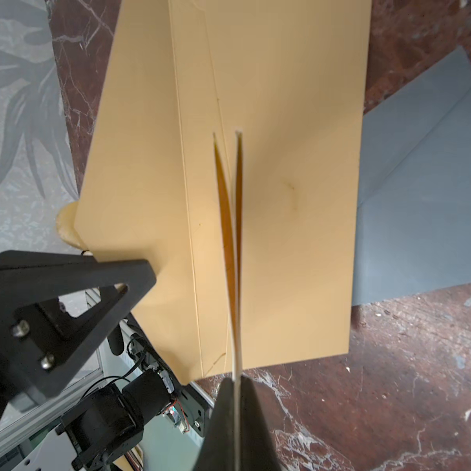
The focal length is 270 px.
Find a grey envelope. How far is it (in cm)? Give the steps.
Pixel: (453, 223)
Edges: (421, 74), (461, 283)
Size in the image = sqrt((461 - 421)^2 + (283 - 74)^2) = 213 px
Physical size ≈ 11.3 cm
Distance = focal length * physical size / size in the image = 270 * 11.3 / 213 = 14.3 cm
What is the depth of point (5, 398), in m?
0.129
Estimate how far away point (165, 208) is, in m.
0.147
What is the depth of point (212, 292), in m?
0.173
